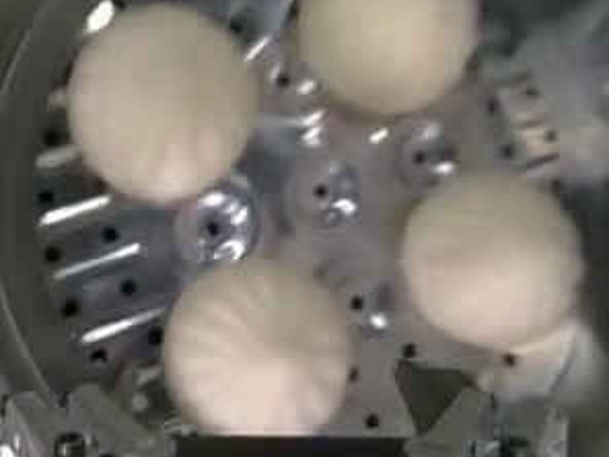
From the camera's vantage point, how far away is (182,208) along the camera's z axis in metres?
0.284

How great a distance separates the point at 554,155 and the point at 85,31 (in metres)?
0.217

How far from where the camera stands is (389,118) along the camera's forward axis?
0.314 meters

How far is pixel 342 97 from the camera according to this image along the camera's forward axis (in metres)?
0.298

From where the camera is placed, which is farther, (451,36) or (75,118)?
(451,36)

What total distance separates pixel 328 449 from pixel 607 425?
5.39 inches

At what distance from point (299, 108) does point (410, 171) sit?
0.058 metres

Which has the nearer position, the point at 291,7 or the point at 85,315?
the point at 85,315

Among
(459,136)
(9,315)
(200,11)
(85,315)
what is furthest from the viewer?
(459,136)

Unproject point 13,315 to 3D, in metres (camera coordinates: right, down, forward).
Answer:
(-0.107, 0.032, 0.241)

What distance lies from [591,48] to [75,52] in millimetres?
224

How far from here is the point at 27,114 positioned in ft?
0.851

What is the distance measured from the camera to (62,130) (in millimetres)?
271

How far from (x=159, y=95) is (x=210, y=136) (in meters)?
0.024

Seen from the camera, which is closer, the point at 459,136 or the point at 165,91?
the point at 165,91

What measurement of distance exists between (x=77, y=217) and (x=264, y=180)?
81 mm

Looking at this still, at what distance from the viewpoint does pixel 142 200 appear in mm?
278

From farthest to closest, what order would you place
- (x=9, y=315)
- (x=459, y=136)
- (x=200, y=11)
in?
(x=459, y=136) → (x=200, y=11) → (x=9, y=315)

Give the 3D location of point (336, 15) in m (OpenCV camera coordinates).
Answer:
(0.012, -0.087, 0.281)

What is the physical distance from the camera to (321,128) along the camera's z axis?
30.5 centimetres

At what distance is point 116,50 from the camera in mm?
246

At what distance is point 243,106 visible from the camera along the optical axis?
26.3cm

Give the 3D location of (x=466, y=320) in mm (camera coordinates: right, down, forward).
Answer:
(65, 37, 287)
